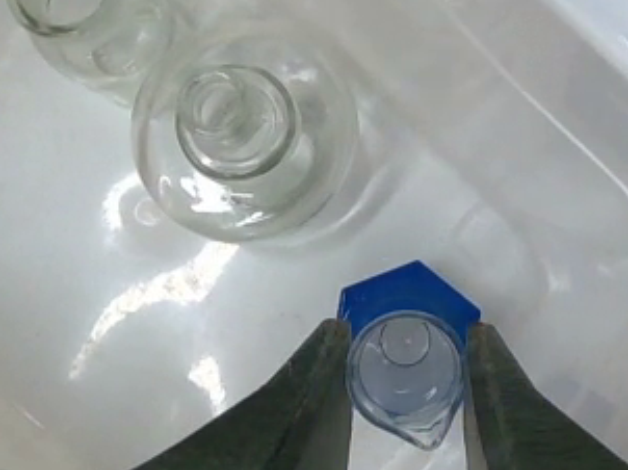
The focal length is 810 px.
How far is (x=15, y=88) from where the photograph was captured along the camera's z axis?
0.351 m

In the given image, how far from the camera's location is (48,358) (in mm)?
341

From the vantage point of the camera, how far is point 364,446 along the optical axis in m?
0.325

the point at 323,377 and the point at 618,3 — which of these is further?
the point at 618,3

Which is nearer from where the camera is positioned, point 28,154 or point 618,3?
point 618,3

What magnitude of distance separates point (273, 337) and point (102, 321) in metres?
0.068

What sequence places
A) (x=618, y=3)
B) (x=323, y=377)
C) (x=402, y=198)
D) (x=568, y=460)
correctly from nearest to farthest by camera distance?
(x=568, y=460)
(x=323, y=377)
(x=618, y=3)
(x=402, y=198)

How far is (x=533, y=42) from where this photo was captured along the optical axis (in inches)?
6.85

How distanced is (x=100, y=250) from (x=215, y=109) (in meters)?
0.099

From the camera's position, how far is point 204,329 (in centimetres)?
33.5

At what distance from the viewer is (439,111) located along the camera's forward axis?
282mm

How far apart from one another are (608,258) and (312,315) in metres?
0.142

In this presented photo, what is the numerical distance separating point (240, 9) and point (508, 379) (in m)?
0.265

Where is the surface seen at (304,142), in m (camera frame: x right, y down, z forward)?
(-0.002, -0.031, 0.275)

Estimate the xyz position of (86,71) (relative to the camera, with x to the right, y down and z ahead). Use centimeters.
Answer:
(-7.5, -5.5, 28.8)

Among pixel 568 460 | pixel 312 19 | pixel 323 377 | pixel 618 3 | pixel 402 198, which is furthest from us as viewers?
pixel 402 198

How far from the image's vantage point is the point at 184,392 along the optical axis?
0.335m

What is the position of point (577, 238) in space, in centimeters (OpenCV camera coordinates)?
(8.3, 0.1, 24.6)

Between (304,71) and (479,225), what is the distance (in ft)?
0.317

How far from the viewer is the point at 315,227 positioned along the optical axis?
0.333m

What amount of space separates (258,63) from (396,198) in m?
0.083

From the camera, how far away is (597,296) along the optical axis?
8.67 inches

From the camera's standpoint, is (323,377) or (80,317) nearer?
(323,377)
